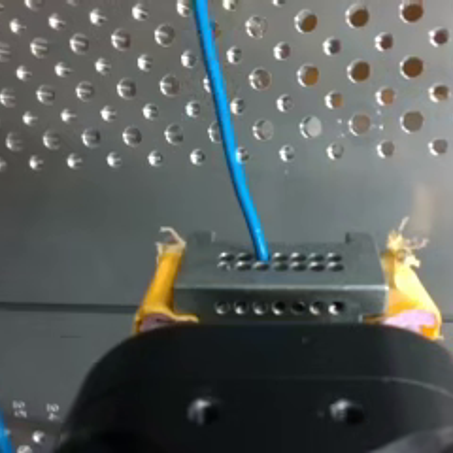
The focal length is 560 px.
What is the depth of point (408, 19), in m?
0.213
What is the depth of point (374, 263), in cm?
11.7
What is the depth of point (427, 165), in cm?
22.2
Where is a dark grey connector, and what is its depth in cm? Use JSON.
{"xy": [276, 291], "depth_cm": 11.0}
